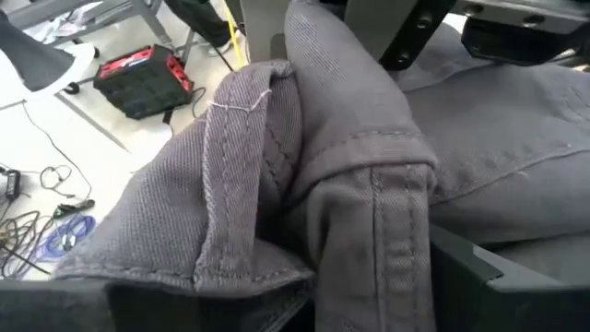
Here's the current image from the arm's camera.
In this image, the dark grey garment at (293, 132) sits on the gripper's left.
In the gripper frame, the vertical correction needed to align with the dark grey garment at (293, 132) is 3.8 cm up.
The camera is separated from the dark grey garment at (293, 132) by 7.8 cm.
